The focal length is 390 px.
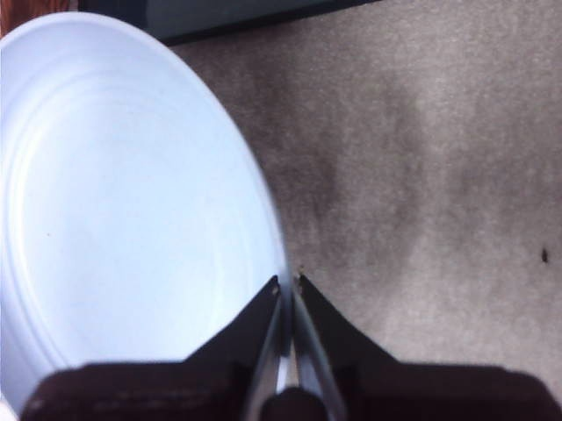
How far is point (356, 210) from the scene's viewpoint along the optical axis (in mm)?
201

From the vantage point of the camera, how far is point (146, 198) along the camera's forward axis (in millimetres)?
174

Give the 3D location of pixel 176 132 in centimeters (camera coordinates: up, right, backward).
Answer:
(3.1, -4.6, -16.2)

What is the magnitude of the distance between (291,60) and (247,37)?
3.6 centimetres

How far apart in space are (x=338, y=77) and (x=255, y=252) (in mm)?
110

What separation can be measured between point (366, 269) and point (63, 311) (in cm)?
15.5

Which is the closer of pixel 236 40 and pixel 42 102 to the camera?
pixel 42 102

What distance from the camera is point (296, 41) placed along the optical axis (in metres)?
0.222

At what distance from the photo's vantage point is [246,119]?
0.238m

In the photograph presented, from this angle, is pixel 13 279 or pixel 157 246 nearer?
pixel 157 246

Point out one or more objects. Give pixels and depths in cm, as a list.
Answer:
- blue plate (133,211): 17.8 cm

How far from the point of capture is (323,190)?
21.1cm

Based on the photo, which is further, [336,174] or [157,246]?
[336,174]

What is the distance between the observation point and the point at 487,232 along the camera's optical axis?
172 mm

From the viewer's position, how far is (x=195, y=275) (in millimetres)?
169

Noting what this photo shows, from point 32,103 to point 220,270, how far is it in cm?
11.6

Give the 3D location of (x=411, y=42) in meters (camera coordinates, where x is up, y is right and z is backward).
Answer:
(0.080, 0.059, -0.190)

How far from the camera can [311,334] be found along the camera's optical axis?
0.307 feet
